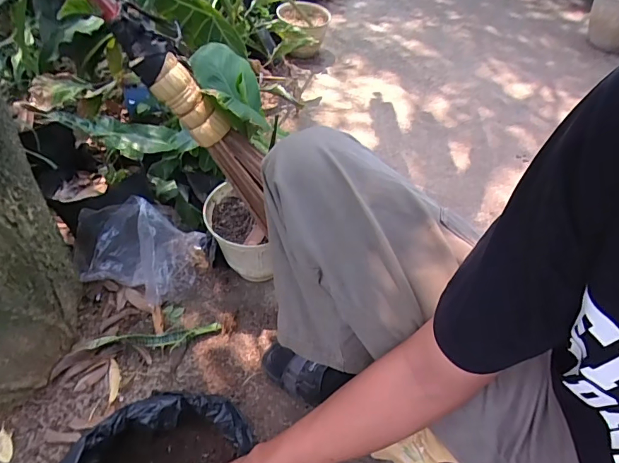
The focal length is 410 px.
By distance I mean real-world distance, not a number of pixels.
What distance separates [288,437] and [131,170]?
643 mm

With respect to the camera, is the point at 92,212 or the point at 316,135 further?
the point at 92,212

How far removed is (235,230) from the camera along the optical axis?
811mm

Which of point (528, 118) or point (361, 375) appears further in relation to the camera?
point (528, 118)

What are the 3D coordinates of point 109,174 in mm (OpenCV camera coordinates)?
(-388, -110, 796)

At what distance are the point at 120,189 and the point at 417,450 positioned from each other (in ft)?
2.27

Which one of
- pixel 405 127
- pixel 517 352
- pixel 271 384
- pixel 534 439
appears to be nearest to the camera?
pixel 517 352

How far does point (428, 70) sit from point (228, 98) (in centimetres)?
136.0

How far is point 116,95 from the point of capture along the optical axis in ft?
4.03

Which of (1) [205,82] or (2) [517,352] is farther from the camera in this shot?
(1) [205,82]

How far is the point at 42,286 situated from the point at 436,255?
23.54 inches

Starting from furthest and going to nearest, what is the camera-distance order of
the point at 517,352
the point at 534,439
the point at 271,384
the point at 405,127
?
the point at 405,127
the point at 271,384
the point at 534,439
the point at 517,352

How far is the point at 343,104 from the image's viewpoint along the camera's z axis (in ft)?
4.46

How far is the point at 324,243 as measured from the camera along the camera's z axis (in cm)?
43.6

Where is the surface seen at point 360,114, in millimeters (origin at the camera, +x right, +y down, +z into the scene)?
(166, -380, 1335)

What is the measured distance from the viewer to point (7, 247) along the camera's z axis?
1.851ft

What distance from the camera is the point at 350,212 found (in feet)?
1.41

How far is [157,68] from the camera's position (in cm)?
50.4

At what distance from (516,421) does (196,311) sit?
0.61m

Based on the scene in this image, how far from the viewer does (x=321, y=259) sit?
17.42 inches

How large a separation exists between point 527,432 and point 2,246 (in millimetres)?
673

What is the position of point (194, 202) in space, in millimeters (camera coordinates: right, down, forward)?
(-241, -60, 863)

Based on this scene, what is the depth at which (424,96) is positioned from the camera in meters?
1.50
